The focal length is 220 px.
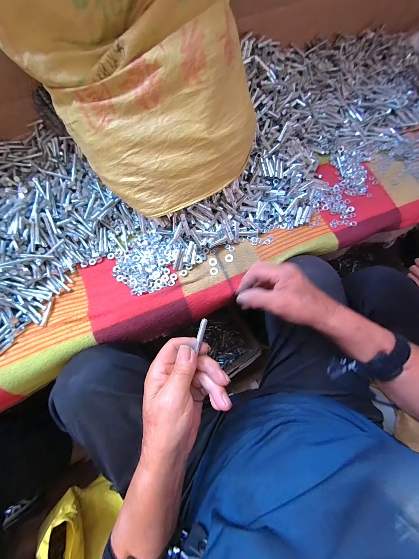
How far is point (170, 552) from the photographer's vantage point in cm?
23.3

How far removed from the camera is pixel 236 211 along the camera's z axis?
0.466 m

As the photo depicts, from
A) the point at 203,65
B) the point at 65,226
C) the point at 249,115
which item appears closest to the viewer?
the point at 203,65

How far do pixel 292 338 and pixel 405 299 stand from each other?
10.06 inches

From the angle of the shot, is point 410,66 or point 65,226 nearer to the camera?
point 65,226

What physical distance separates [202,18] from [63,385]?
22.45 inches

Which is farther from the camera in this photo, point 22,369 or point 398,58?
point 398,58

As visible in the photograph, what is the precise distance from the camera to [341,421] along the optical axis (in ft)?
0.933

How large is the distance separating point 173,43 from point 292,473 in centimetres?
55.4

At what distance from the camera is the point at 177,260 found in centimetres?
44.3

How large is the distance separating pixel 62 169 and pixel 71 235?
13.1 cm

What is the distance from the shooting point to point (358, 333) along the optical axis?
0.286 metres

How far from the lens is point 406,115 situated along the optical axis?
559 mm

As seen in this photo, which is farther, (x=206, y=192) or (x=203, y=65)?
(x=206, y=192)

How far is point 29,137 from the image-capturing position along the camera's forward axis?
463 mm

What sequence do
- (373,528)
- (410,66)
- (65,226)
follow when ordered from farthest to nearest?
(410,66), (65,226), (373,528)

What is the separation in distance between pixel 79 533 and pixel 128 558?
301 mm

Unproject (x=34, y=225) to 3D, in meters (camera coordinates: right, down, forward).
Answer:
(-0.327, -0.102, 0.405)

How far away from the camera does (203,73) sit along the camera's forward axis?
12.35 inches

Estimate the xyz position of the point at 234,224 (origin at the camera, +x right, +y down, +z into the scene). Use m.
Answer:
(0.053, -0.117, 0.460)

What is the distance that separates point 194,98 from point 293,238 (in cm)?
30.7

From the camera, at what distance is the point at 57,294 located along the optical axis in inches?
16.69

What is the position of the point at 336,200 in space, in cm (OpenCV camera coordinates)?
(29.3, -18.2, 49.7)
